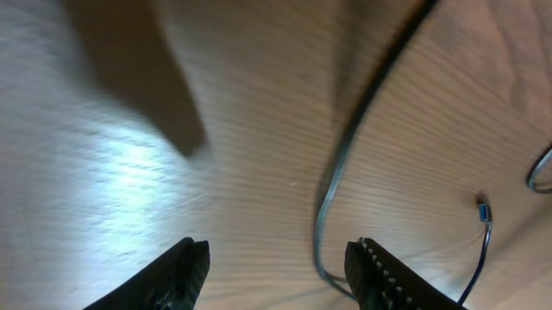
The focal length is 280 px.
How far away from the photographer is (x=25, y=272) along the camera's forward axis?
0.11 m

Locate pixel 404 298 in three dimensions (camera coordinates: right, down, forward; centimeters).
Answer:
(2.8, 3.2, 6.1)

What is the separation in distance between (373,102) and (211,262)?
12.0 cm

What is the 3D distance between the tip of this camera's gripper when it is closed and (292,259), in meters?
0.10

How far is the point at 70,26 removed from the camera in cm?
7.0

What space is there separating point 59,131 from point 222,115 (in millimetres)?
50

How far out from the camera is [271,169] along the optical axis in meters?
0.13

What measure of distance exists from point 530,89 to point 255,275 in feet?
0.66

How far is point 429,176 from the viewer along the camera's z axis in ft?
0.60

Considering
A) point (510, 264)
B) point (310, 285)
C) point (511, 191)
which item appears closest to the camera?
point (310, 285)

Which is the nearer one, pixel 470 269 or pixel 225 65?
pixel 225 65

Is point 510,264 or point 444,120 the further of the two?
point 510,264

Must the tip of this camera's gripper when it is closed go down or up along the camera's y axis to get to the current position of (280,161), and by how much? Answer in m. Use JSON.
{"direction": "up", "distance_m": 0.031}

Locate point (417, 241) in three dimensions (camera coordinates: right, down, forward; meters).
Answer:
(0.125, 0.078, 0.250)

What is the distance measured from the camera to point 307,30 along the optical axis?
9.2 centimetres

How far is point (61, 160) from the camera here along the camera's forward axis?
0.297 ft

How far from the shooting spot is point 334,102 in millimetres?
116

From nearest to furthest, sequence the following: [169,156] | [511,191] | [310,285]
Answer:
1. [169,156]
2. [310,285]
3. [511,191]

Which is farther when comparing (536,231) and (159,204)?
(536,231)

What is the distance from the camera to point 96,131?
8.8cm

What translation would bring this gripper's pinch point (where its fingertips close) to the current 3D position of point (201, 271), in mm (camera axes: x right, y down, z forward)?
(-26, 8, 4)

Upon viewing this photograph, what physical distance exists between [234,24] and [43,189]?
3.34 inches

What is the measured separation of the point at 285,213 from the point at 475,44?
0.12m

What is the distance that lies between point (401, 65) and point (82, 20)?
11.1 cm

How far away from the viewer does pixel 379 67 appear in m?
0.11

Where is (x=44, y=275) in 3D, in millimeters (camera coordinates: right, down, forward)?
(-101, 52, 119)

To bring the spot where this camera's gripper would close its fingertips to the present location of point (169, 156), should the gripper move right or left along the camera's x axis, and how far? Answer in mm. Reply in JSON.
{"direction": "left", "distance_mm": 39}
